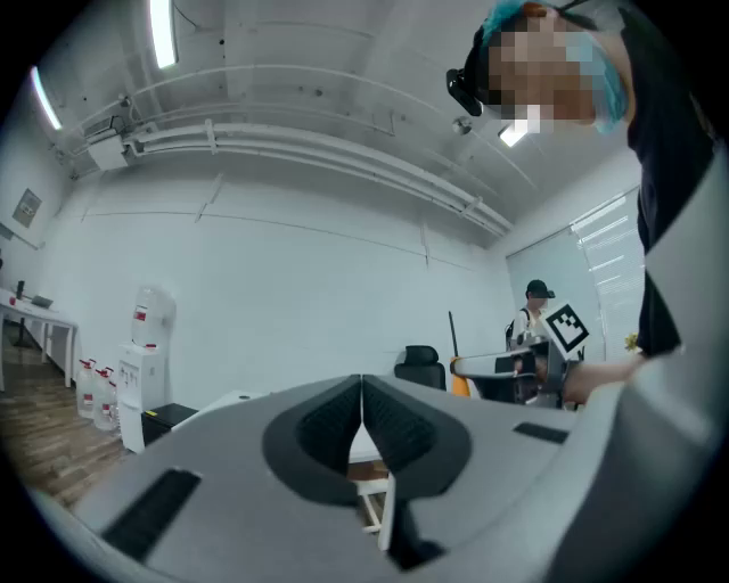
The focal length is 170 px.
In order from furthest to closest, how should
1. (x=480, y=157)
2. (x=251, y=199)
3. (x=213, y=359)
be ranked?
(x=480, y=157)
(x=251, y=199)
(x=213, y=359)

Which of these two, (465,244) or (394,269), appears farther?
(465,244)

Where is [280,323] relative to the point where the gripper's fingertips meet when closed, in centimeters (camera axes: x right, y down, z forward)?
(-67.7, 21.3, 117.5)

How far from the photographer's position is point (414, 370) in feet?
4.603

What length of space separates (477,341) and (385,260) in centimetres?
160.2

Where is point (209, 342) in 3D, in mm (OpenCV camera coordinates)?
(-1212, 402, 1043)

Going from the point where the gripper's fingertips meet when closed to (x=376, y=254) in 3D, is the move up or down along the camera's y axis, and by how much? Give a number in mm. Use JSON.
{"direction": "up", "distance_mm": 438}

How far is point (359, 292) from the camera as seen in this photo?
159.6 centimetres

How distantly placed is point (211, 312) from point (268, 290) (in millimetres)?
511

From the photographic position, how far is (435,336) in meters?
1.747

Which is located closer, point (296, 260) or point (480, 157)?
point (296, 260)

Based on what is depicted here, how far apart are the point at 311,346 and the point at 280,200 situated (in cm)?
150.0

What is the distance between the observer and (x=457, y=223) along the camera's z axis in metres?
2.534

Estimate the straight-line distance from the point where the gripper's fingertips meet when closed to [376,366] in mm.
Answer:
1474

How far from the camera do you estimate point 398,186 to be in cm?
171.7

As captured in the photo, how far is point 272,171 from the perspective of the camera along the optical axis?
1.663 meters

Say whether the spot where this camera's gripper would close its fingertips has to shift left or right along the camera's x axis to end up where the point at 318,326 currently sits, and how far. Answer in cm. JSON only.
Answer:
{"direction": "left", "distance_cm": 38.8}

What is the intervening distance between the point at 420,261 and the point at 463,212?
36.45 inches

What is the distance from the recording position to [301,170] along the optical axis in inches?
70.88

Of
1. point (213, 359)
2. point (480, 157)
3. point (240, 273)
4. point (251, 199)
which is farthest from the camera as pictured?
point (480, 157)

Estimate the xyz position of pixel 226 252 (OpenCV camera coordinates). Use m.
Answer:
(-1.227, -0.345, 1.268)

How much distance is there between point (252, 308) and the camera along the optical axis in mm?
1240

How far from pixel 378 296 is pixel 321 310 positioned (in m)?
0.558

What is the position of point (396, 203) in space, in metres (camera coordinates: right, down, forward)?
(0.442, -1.188, 2.154)

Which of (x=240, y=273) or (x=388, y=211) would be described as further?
(x=388, y=211)

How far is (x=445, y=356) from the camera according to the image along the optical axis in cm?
172.1

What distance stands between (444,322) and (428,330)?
26.6 centimetres
